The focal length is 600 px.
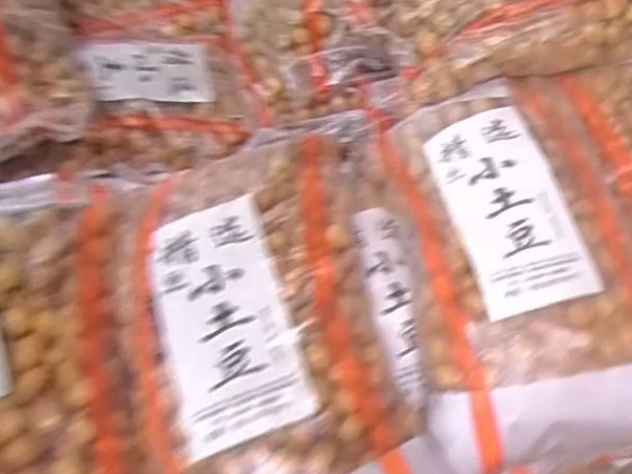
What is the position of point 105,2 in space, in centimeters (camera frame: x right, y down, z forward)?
(-38.0, -43.1, 115.5)

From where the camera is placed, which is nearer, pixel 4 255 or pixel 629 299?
pixel 629 299

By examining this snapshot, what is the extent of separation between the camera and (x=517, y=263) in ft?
2.198

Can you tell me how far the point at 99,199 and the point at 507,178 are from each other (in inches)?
21.28

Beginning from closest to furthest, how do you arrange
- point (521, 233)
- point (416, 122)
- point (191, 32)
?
point (521, 233), point (416, 122), point (191, 32)

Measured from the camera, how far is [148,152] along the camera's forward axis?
1031 mm

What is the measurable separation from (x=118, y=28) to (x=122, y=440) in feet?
2.654

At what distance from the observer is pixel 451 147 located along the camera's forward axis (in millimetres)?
787

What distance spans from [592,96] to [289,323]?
549 mm

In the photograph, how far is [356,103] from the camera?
1.083 m

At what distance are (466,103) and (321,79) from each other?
0.294 metres

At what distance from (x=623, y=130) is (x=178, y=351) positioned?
63.6 cm

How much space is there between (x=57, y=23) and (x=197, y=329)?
612mm

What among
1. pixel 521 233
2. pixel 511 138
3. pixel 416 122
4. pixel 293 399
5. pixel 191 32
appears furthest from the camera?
pixel 191 32

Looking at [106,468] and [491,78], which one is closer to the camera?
[106,468]

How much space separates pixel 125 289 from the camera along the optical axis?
74.5 cm

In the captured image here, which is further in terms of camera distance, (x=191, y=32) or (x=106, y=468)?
(x=191, y=32)

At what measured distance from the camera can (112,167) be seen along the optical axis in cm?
100.1

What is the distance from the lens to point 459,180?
29.59 inches

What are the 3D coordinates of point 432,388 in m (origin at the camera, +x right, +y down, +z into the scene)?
(0.138, 0.177, 0.688)

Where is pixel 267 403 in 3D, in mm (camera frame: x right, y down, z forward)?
(-48, 170, 621)

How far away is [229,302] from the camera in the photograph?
68.9 cm

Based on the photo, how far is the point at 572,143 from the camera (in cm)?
75.7
